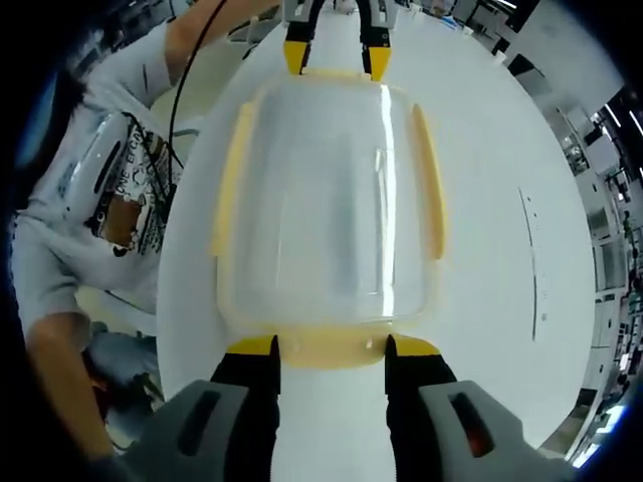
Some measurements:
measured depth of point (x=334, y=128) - 225 mm
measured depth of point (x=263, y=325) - 176 mm
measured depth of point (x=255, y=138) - 211 mm
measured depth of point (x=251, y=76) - 270 mm
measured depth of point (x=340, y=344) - 117 mm
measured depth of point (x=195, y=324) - 177 mm
